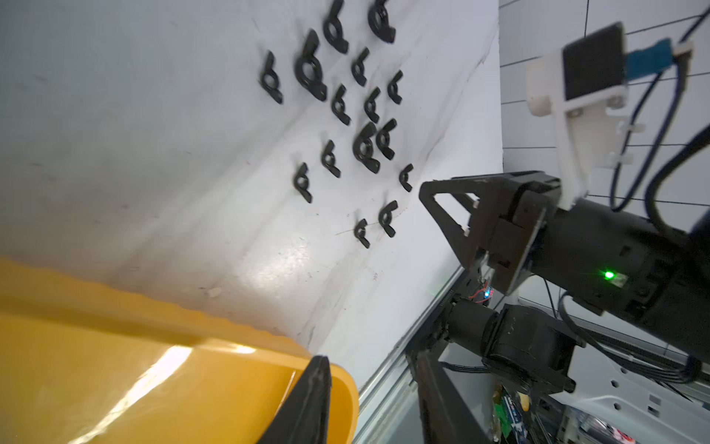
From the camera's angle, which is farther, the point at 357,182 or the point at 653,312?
the point at 357,182

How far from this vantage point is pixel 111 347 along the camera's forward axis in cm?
13.0

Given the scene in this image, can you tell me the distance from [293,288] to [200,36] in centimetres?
16.2

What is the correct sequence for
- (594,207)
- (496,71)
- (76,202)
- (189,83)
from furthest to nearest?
(496,71)
(594,207)
(189,83)
(76,202)

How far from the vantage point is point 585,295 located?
0.473 ft

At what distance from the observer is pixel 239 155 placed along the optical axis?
156 millimetres

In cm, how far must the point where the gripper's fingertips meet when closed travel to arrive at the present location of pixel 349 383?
10.1

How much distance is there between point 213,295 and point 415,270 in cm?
23.2

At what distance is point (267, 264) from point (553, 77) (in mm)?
204

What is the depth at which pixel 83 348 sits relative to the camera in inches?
4.83

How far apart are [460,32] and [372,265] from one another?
27.4cm

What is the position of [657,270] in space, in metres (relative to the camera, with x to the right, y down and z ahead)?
(0.154, 0.024, 0.129)

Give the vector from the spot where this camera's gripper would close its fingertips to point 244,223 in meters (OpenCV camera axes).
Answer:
(-0.079, -0.049, 0.071)

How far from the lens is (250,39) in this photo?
149 millimetres

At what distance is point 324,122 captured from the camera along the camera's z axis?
0.194 m

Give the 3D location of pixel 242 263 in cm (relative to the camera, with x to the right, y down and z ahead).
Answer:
(-8.2, 2.7, 17.0)

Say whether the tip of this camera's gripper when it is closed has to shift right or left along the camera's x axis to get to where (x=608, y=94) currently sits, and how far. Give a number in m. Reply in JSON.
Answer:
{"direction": "right", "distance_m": 0.118}

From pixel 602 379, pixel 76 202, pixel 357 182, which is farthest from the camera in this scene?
pixel 602 379

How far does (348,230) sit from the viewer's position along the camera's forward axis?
23.3cm

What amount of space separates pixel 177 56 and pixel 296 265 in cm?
14.1

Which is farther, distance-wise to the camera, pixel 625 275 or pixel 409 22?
pixel 409 22

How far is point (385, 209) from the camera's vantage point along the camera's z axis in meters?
0.261

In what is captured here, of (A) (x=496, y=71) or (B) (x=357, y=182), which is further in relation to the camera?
(A) (x=496, y=71)

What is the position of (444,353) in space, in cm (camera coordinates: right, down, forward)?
(12.5, 19.0, 38.2)

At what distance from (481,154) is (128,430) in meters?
0.461

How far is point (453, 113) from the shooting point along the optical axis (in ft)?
1.043

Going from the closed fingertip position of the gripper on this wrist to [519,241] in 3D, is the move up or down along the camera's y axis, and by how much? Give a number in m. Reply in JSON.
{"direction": "up", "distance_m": 0.039}
